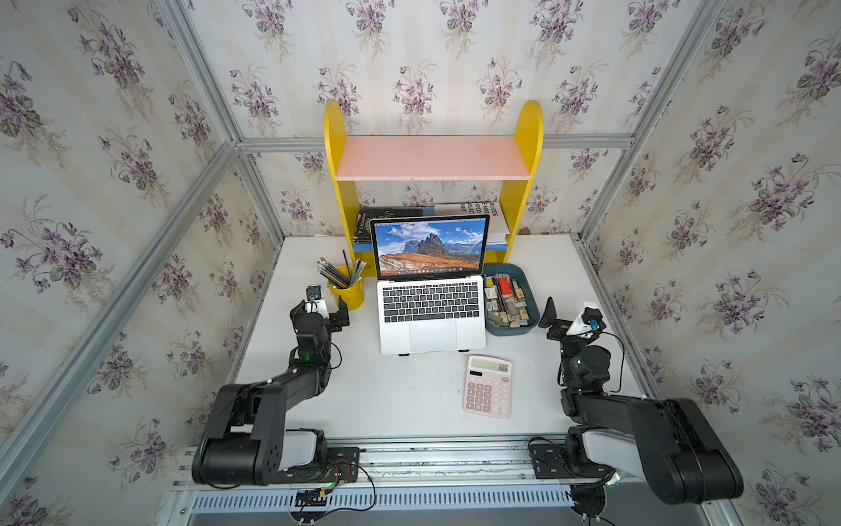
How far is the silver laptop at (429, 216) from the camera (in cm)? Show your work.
Edge pixels: (370, 218), (488, 213)
Actual size ~ 29.5 cm
Apparent size = sqrt((488 - 370)**2 + (218 - 213)**2) = 118 px
Focal length ~ 320 px
Depth = focal length * actual size / apparent size = 320 * 29.5 / 118 = 80.0 cm
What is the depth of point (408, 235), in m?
0.815
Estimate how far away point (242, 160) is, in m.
0.979
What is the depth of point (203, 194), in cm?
78.8
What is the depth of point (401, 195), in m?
1.149
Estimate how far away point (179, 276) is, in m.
0.762
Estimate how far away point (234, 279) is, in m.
0.982
